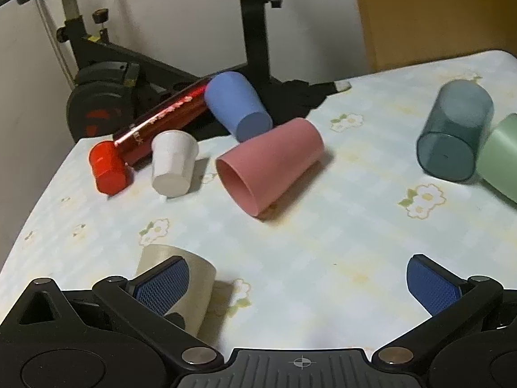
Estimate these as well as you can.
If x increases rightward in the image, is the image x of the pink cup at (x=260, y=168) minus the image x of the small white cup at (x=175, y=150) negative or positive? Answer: positive
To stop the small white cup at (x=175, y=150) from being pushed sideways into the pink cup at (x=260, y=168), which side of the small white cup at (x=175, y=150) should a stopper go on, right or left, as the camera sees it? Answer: right
